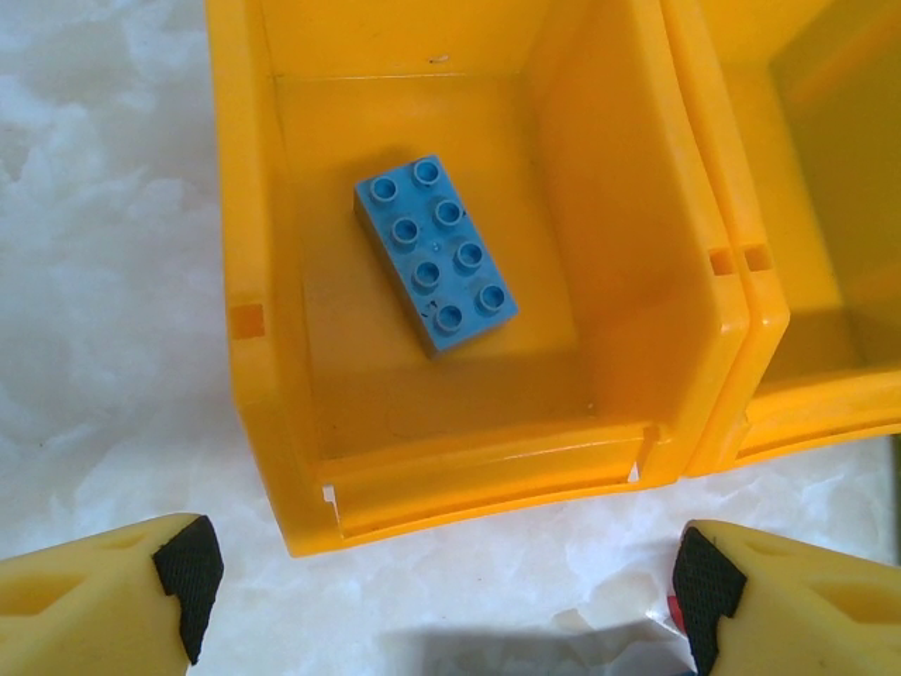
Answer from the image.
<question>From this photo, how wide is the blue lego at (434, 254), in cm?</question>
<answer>~3.1 cm.</answer>
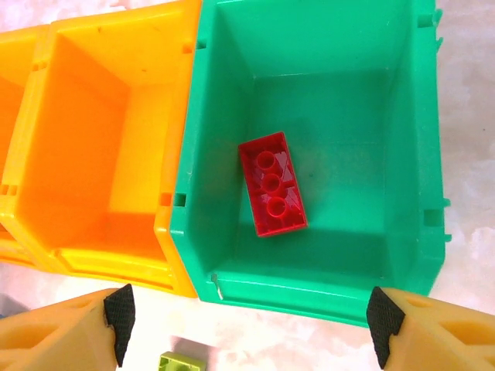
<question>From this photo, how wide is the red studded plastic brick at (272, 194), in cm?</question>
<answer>~3.2 cm.</answer>
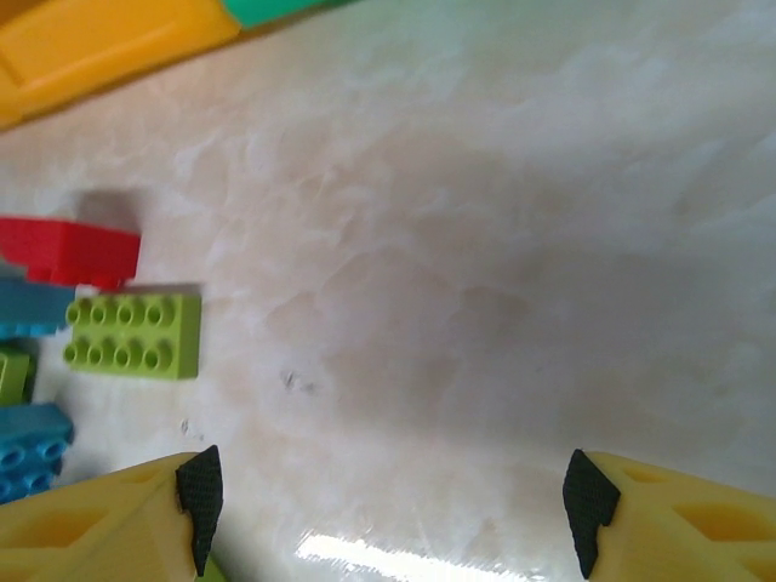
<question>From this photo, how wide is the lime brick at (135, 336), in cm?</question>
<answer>~3.1 cm.</answer>
